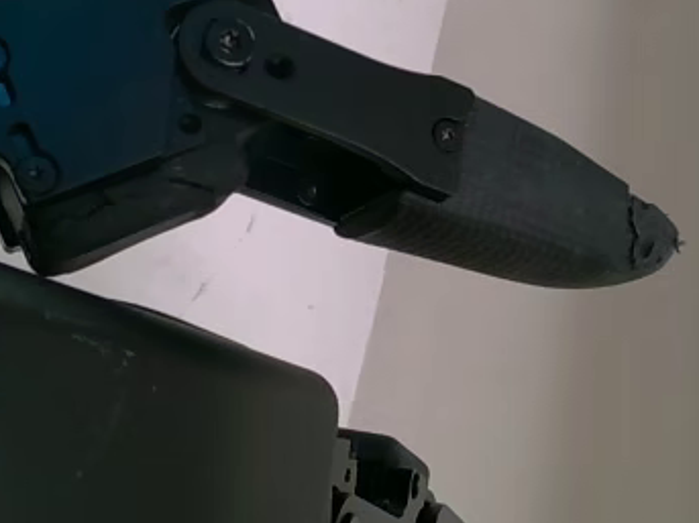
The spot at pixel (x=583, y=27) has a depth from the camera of 23.0in.
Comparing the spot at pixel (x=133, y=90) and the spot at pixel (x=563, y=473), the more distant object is the spot at pixel (x=563, y=473).
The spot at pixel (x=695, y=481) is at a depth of 19.5in.
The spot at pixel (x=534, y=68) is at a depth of 22.9in.
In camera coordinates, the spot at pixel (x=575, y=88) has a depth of 22.6in.
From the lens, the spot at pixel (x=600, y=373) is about 20.9in away.
